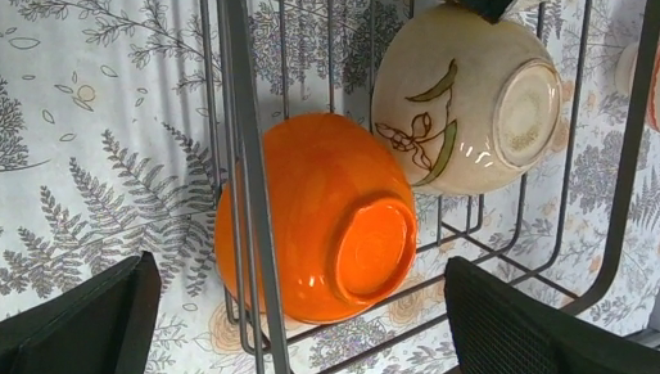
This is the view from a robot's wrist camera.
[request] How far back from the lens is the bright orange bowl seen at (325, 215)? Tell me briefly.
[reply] 24.8 cm, roughly.
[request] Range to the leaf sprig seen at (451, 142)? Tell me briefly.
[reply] 29.4 cm from the camera.
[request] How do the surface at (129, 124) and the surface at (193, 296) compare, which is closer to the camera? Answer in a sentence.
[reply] I'd say the surface at (129, 124).
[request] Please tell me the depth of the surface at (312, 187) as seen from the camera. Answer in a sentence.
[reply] The camera is 24.9 cm from the surface at (312, 187).
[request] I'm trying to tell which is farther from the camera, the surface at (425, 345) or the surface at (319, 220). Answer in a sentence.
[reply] The surface at (425, 345) is the farther one.
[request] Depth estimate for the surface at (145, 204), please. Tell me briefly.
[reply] Approximately 27.4 cm.
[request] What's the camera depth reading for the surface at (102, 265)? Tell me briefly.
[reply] Around 26.8 cm.
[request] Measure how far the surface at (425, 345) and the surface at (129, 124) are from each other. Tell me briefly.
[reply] About 30.5 cm, straight-line.
